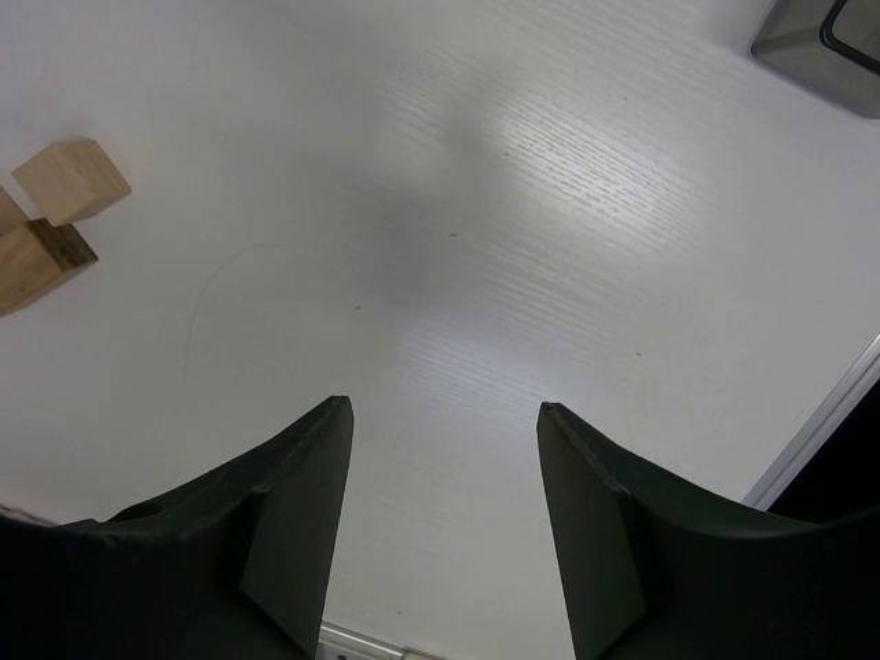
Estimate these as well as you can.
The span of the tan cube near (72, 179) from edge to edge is 3.9 cm.
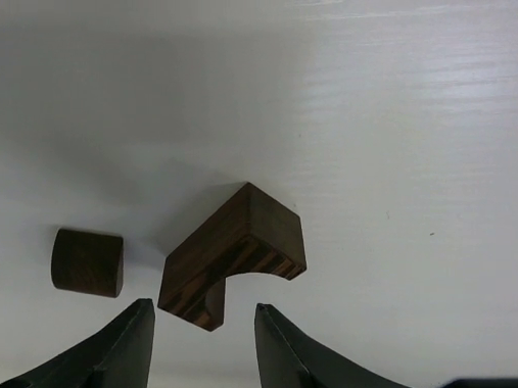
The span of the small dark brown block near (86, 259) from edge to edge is 3.1 cm.
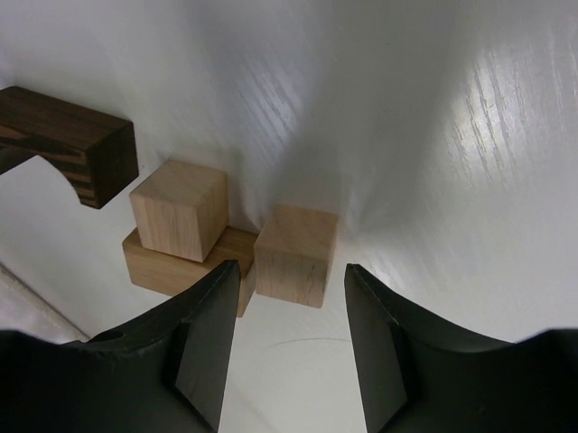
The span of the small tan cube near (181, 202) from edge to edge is 4.3 cm.
